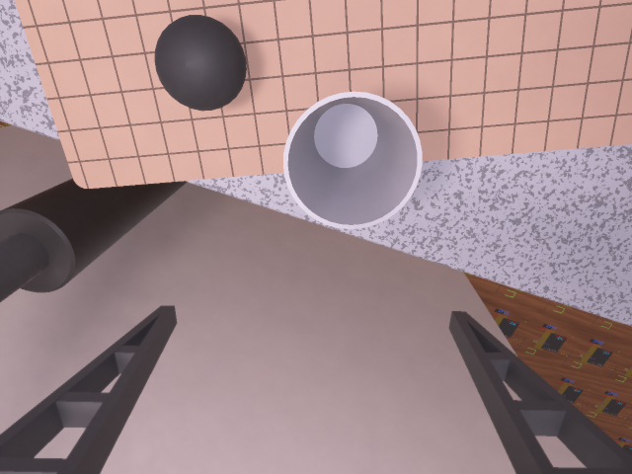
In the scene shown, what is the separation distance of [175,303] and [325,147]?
355mm

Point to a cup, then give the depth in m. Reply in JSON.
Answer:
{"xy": [353, 160], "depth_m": 0.364}

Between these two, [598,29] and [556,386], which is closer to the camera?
[598,29]

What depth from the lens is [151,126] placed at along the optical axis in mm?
361

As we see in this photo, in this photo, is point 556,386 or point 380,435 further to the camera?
point 556,386

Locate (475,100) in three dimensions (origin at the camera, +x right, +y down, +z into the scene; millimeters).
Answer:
(135, -116, 345)

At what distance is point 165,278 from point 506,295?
91.1 centimetres

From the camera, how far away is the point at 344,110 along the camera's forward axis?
0.347 meters

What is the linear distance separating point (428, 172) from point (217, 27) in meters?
0.210

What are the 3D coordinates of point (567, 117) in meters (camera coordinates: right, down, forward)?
(0.214, -0.102, 0.348)

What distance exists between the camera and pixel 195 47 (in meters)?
0.276

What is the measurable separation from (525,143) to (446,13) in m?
0.130

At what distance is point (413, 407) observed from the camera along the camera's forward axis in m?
0.557

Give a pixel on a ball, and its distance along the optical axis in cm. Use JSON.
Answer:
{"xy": [200, 62], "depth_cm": 27.8}

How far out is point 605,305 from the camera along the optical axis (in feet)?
1.375

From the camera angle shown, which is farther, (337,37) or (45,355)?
(45,355)

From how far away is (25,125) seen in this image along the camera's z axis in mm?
364

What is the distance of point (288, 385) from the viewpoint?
1.696 feet

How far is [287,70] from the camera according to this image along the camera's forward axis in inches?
13.38
